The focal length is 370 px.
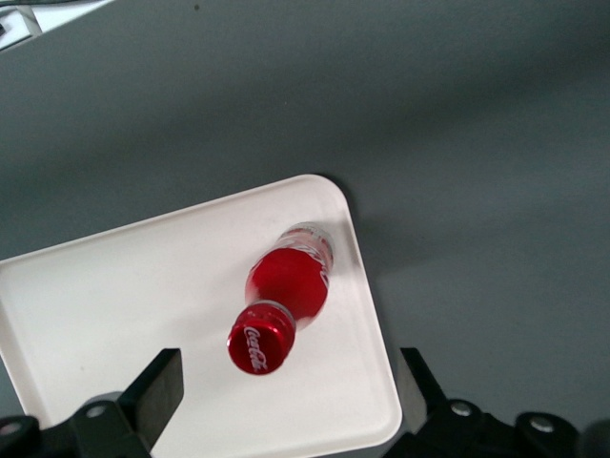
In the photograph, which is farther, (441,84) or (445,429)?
(441,84)

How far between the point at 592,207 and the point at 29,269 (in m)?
0.513

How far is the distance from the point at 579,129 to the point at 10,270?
1.728 feet

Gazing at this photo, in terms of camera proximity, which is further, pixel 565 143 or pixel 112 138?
pixel 112 138

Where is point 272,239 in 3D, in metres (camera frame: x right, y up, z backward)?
(-0.033, -0.008, -0.328)

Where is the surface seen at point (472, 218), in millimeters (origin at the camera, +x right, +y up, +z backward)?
(139, 10, -313)

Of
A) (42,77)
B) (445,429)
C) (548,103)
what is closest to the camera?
(445,429)

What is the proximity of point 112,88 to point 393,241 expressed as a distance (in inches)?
10.97

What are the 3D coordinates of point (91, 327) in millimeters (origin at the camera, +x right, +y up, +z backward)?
(-214, -96, -356)

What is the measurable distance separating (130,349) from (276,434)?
0.548ft

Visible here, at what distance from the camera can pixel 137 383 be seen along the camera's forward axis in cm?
11.3

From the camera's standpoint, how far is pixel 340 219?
1.050 feet

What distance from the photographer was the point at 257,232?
32.8 centimetres

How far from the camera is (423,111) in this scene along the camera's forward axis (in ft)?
0.990

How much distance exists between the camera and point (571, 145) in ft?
0.976

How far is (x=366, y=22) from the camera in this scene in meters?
0.294

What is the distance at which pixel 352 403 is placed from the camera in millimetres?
348

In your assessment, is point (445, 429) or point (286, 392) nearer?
point (445, 429)

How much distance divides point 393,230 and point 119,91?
267mm

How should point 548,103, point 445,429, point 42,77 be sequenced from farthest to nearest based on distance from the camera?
point 42,77 → point 548,103 → point 445,429

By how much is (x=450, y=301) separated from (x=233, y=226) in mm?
205

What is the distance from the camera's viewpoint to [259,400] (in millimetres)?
356

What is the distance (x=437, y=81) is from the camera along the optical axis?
0.975ft
